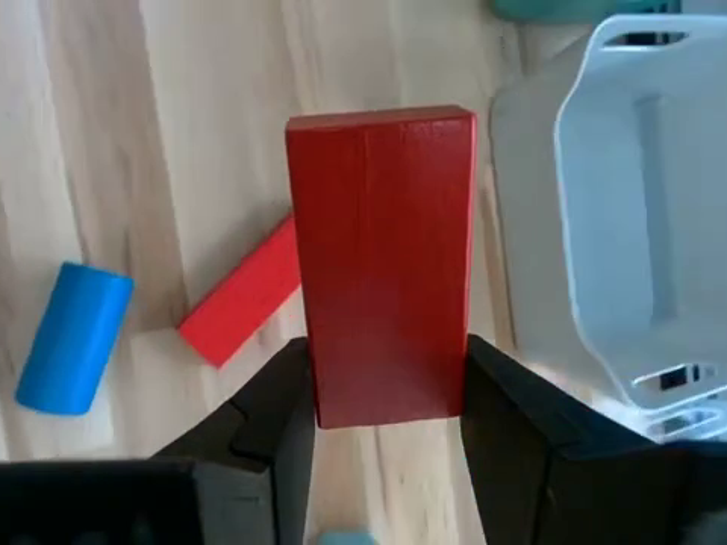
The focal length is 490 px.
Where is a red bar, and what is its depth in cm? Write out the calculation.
Pixel: (380, 262)
Edges: (302, 273), (469, 260)
Size in pixels = sqrt((469 - 302)^2 + (273 - 260)^2) = 168 px
True size: about 2.9 cm
Distance = focal length * true size / size in pixels = 490 * 2.9 / 168 = 8.5 cm
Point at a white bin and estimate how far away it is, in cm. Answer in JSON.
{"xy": [659, 197], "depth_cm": 34.2}
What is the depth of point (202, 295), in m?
0.249
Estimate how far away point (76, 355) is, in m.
0.203
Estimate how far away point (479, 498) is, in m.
0.083
